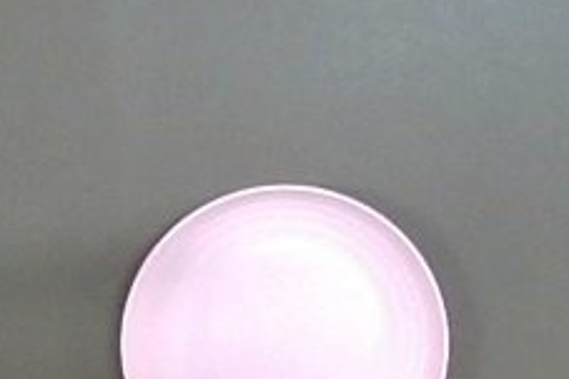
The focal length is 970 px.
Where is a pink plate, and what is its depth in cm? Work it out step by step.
Location: (287, 340)
Edge pixels: (121, 345), (447, 345)
Apparent size = 447 - 121 = 326 px
Actual size ≈ 19.7 cm
Distance = focal length × actual size / apparent size = 970 × 19.7 / 326 = 58.6 cm
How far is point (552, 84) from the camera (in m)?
0.585
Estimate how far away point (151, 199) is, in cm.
59.6
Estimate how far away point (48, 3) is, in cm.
58.0
